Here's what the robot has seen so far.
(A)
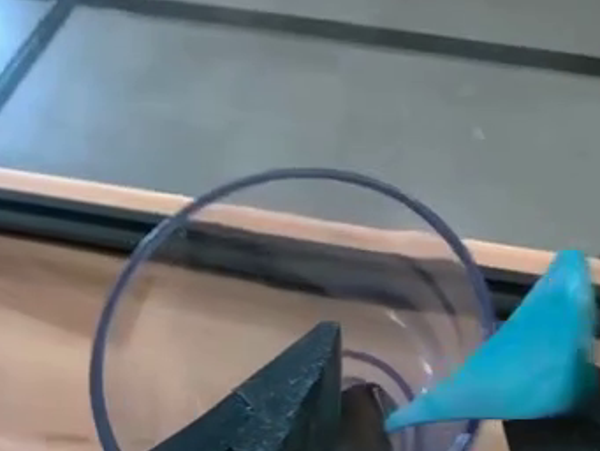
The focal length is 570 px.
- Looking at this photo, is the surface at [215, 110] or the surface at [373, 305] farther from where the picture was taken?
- The surface at [215, 110]
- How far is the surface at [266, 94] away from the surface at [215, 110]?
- 0.136 m
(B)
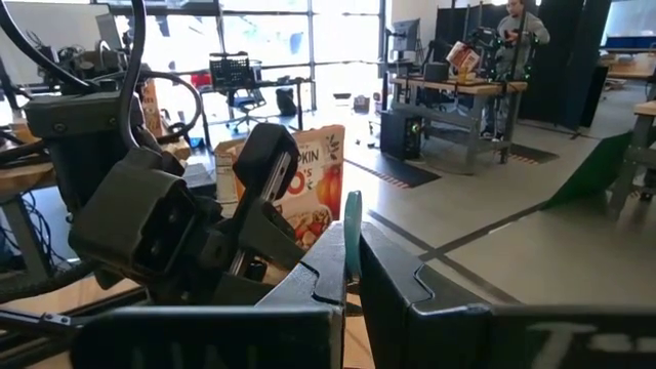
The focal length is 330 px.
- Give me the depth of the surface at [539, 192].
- 2.893 m
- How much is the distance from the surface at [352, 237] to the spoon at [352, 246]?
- 0.004 m
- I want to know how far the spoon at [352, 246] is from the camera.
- 0.091 m
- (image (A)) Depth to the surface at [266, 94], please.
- 1.538 m
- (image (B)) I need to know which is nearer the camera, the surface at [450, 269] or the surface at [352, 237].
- The surface at [352, 237]
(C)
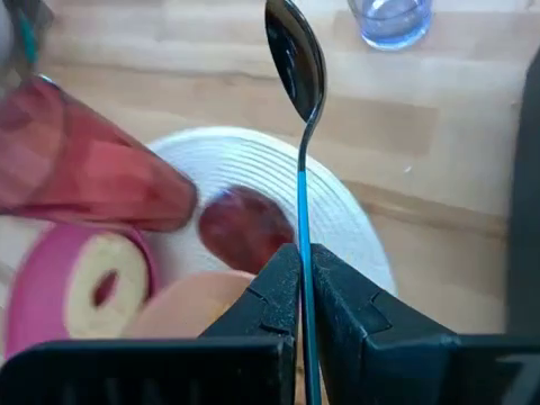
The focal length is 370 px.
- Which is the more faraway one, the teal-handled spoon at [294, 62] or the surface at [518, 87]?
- The surface at [518, 87]
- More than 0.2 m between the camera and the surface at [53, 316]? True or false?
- True
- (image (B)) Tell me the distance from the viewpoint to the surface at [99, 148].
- 0.204 m
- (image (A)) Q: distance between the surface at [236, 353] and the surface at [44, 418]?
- 0.092 m
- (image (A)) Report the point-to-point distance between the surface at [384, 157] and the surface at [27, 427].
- 1.171 m
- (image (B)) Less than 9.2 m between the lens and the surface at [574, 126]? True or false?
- True
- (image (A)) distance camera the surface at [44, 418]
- 0.280 m
